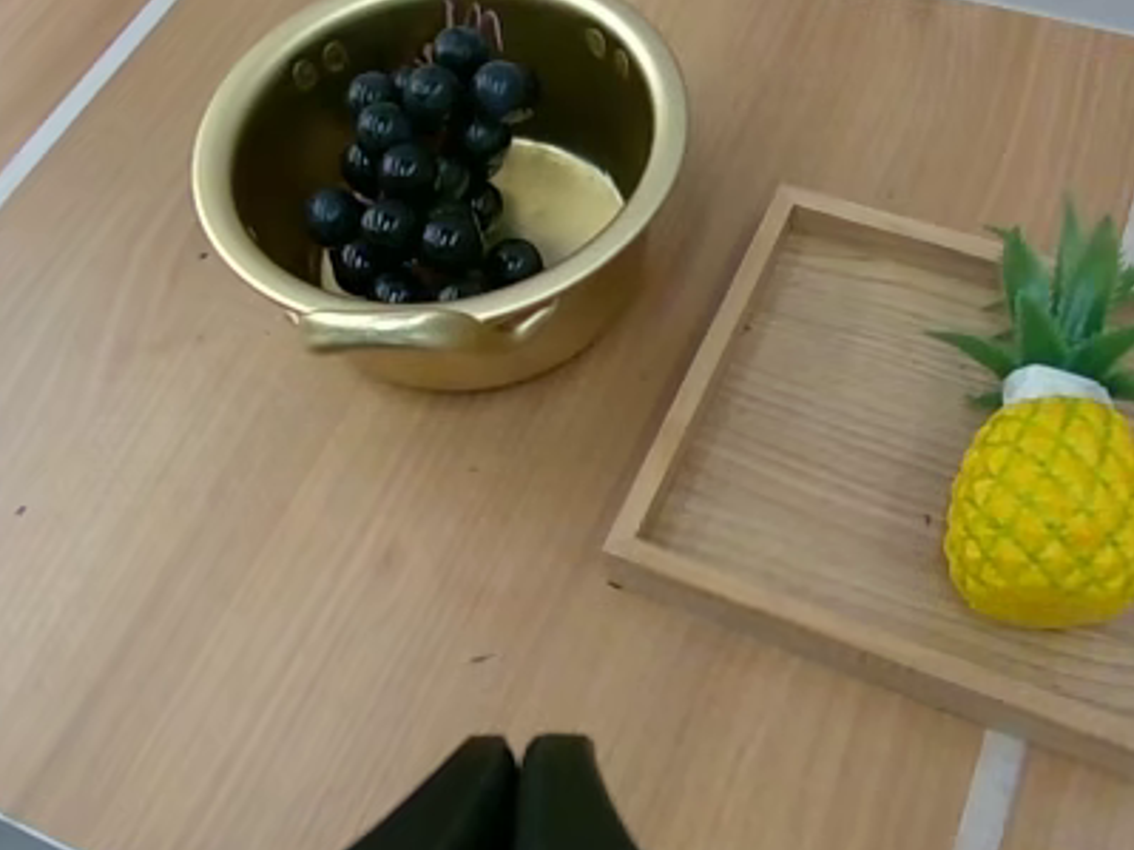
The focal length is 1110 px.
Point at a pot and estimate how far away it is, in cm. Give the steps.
Pixel: (586, 180)
Edge pixels: (305, 10), (613, 317)
Apparent size = √((613 − 305)² + (317 − 10)²) = 435 px
Actual size ≈ 15.9 cm
Distance = focal length × actual size / apparent size = 1110 × 15.9 / 435 = 40.6 cm
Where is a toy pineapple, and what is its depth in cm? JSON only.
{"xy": [1053, 501], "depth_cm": 29.1}
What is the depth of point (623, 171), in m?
0.412
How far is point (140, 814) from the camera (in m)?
0.334
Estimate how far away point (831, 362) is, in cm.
38.3
